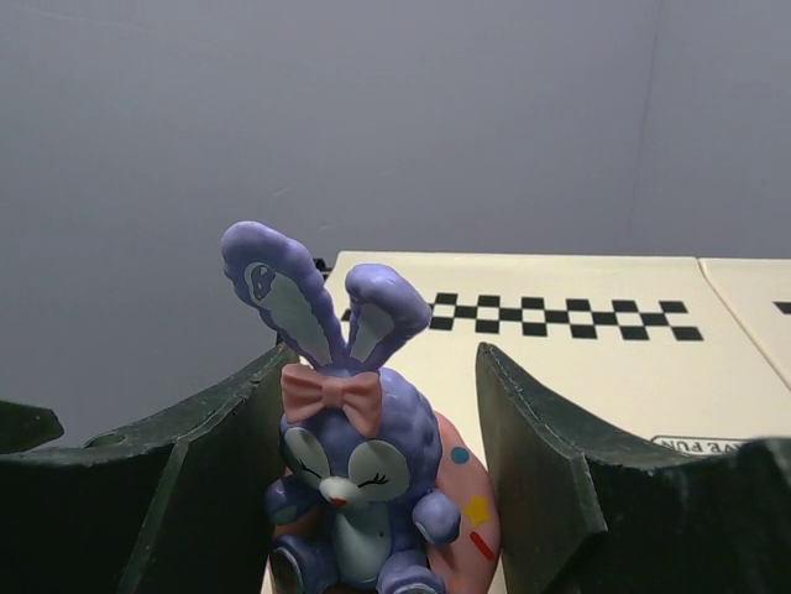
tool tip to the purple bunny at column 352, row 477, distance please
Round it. About 2 inches.
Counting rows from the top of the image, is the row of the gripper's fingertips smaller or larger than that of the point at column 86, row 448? Smaller.
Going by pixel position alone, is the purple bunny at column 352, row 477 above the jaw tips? No.
